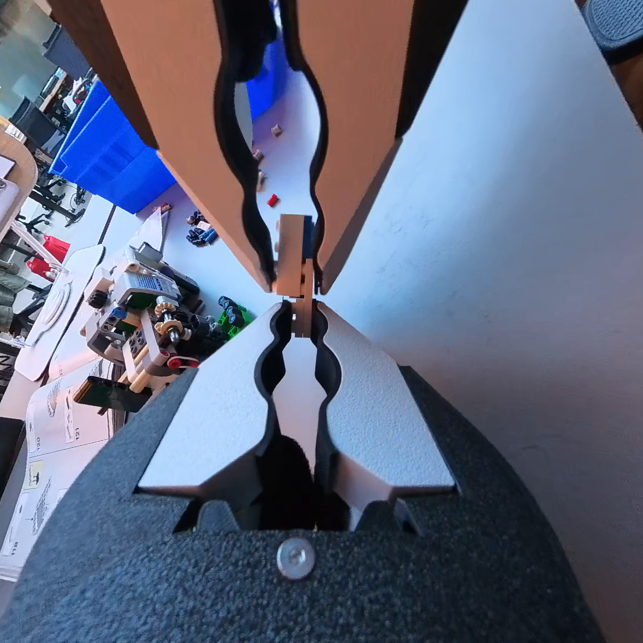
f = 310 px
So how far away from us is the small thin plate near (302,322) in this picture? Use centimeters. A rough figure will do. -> Its depth is about 13 centimeters.
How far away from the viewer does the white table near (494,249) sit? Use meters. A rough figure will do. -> Estimated at 0.15 meters.
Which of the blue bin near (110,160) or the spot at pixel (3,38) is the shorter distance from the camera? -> The blue bin near (110,160) is closest.
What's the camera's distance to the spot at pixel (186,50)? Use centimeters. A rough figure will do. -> 7 centimeters.
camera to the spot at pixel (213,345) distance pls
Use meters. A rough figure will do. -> 0.21 meters, roughly.
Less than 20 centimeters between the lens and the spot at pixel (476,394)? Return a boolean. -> True
